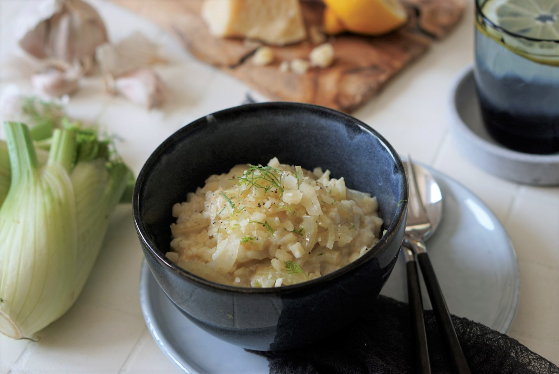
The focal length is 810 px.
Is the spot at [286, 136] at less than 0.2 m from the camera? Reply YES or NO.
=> NO
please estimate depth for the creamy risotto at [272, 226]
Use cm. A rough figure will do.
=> 43
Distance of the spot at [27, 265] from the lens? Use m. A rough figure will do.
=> 0.47
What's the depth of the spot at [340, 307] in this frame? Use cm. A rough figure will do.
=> 41
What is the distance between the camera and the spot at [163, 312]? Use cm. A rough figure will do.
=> 46
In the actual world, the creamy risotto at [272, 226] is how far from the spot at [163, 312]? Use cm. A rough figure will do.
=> 9
